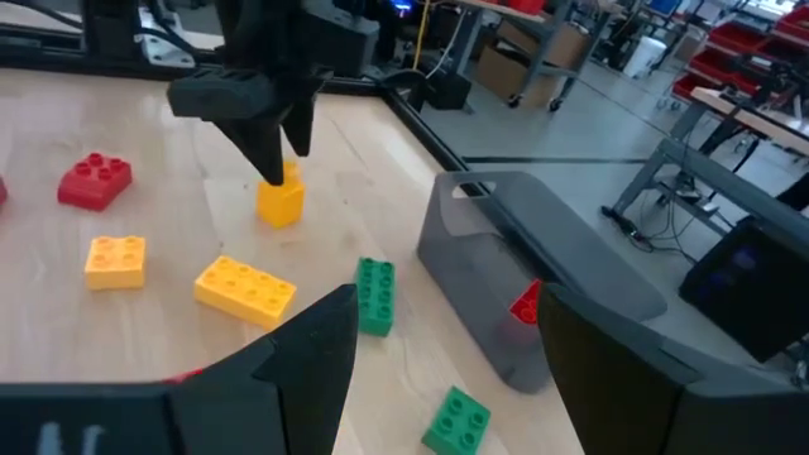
How far is the yellow brick at (234, 288) beyond where the jaws currently end, along the gripper axis in cm? Roughly is fine. Tell me briefly.
=> Close to 16 centimeters.
Does the TCP fall short of the red block at (94, 182) after 48 centimeters along its heading?
=> No
How far does the green studded plastic brick at (374, 277) lie from the point of view of this shot in cm? Roughly is fine. Tell me briefly.
=> Somewhere near 34 centimeters.
Left/right offset of the red block at (94, 182) with respect to the end effector in cm? Roughly is fine. Tell me briefly.
=> About 25 centimeters left, I think.
I'm aiming for the green studded plastic brick at (374, 277): left or right from here? Tell me briefly.
=> The answer is left.
I need to center on the yellow brick at (234, 288). Shift left or right? Tell me briefly.
=> For the yellow brick at (234, 288), it's left.
